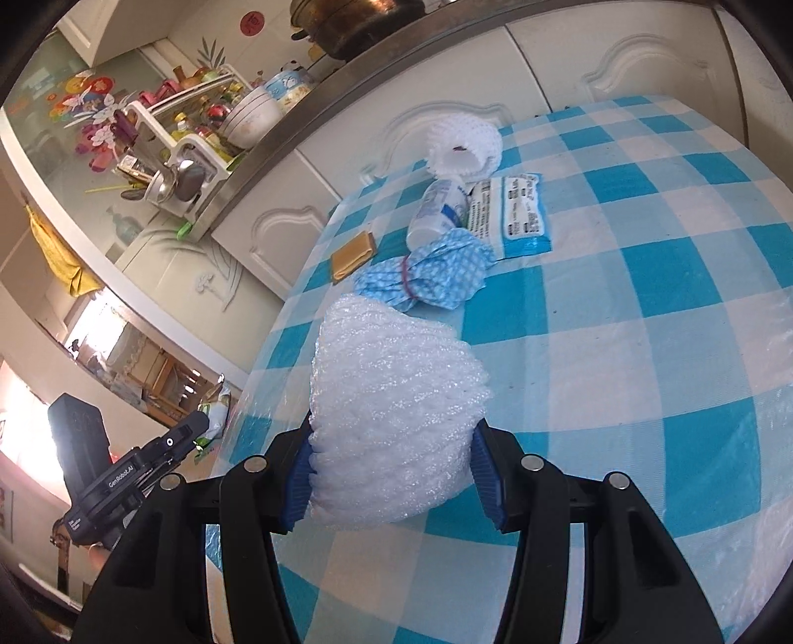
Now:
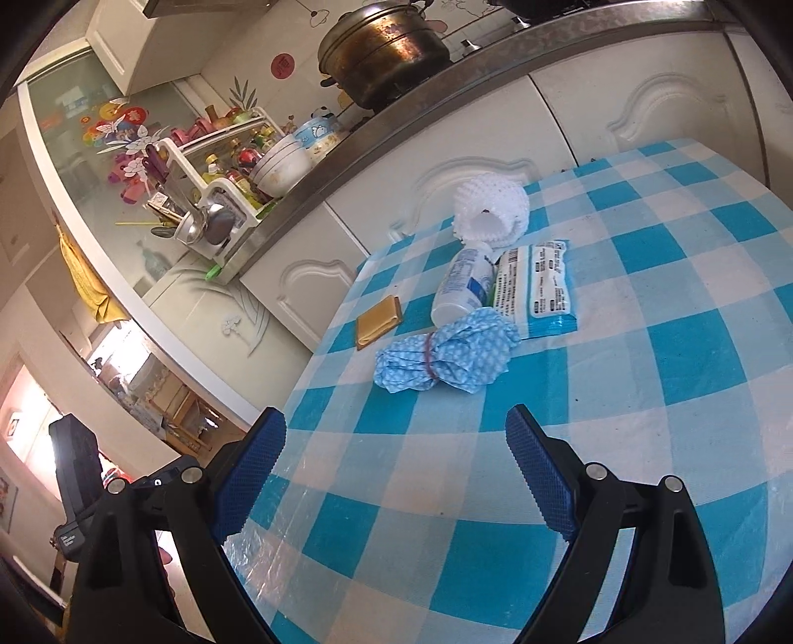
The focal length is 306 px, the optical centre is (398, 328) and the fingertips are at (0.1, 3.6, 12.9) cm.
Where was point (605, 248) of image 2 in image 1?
[577, 181]
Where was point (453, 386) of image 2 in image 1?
[432, 304]
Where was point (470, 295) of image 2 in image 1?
[444, 219]
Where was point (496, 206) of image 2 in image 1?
[469, 142]
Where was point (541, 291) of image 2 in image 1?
[515, 215]
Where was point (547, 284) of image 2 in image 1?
[521, 209]
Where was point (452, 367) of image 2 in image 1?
[430, 284]
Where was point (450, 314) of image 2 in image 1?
[425, 237]
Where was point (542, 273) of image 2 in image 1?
[515, 200]
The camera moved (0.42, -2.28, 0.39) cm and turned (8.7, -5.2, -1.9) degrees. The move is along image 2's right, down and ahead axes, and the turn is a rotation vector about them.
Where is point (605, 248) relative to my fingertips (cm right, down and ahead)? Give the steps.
Match in image 1: (577, 181)
Lens distortion: too large to triangulate
Depth ≈ 20.9 cm
Right of the camera ≈ 17.5 cm
Down from the camera ≈ -6.7 cm
From the fingertips = (right, down, depth) - fingertips = (17.5, -6.7, 20.9) - (0.1, 3.6, 12.9) = (17.4, -10.3, 8.0) cm
Between the fingers? no
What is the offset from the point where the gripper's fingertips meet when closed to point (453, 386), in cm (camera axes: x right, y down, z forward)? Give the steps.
Match in image 1: (432, 304)
Lens distortion: small
With the camera's turn undone = (432, 304) rotated by (-8.7, 5.2, 1.9) degrees = (461, 352)
Shift in y = 352 - 386 = -34 px
Pixels from centre = 352 - 328 = 24 px
Depth = (focal length * move down - pixels from centre * move ahead) / shift = (306 * (-2.28) - 24 * 0.39) / (-34) = (-697.68 - 9.36) / (-34) = -707.04 / (-34) = 20.8 cm
Right of the camera = (x - centre x) * depth / focal length = (453 - 398) * 20.8 / 306 = 3.7 cm
Down from the camera = (y - centre y) * depth / focal length = (386 - 328) * 20.8 / 306 = 3.9 cm
From the fingertips = (right, down, depth) - fingertips = (3.7, 3.9, 20.8) - (0.1, 3.6, 12.9) = (3.6, 0.3, 7.9) cm
Between the fingers? no
